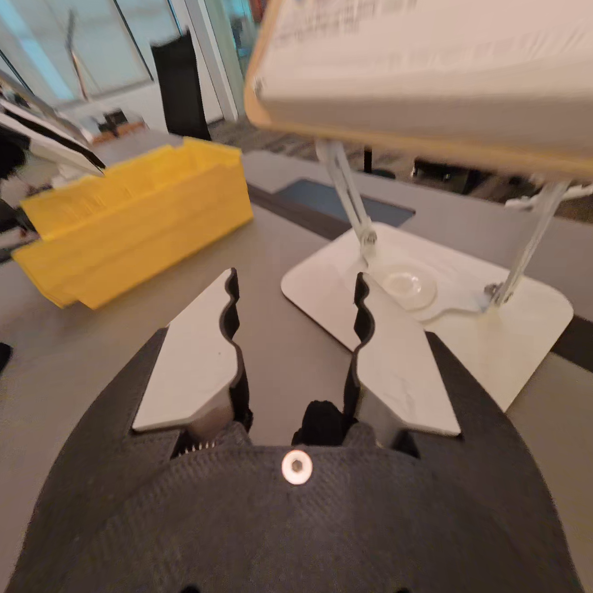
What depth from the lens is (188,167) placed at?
1.604 feet

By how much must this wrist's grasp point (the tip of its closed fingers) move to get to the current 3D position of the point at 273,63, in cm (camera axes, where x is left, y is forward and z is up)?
(1.8, 3.6, 16.2)

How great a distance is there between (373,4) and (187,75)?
1.528 metres

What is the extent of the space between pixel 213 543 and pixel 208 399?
30 millimetres

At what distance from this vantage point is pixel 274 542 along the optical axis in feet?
0.133

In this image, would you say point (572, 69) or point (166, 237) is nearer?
point (572, 69)

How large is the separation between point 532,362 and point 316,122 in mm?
223

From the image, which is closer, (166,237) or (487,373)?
(487,373)

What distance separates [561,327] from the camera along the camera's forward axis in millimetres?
193

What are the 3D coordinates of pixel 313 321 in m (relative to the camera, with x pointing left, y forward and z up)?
(-0.017, 0.250, -0.025)

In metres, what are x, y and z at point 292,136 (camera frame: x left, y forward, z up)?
(0.056, 3.124, 2.015)

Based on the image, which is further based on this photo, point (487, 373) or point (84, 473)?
point (487, 373)

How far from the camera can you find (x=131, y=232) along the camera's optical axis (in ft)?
1.015

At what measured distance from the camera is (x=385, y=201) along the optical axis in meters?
0.379

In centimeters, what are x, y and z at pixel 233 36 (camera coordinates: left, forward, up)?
(100.5, 395.9, 414.1)

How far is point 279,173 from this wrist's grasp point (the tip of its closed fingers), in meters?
0.461

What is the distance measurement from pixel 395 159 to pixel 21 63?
470.1 centimetres

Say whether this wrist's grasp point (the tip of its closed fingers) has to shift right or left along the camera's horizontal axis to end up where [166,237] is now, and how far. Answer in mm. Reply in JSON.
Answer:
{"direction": "left", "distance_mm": 180}

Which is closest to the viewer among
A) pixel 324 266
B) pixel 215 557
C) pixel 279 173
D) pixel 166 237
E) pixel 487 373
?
pixel 215 557

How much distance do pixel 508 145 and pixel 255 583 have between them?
135mm

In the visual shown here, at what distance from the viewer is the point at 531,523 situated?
0.150ft

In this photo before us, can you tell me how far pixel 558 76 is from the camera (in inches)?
2.59

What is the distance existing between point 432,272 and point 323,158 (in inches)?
6.05

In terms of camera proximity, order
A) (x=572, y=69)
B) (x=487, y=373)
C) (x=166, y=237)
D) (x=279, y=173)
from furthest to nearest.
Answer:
(x=279, y=173) → (x=166, y=237) → (x=487, y=373) → (x=572, y=69)

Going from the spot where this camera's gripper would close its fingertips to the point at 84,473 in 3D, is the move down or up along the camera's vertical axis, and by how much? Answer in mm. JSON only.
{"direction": "down", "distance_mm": 51}

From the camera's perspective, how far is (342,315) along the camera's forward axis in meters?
0.242

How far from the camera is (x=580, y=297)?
211 mm
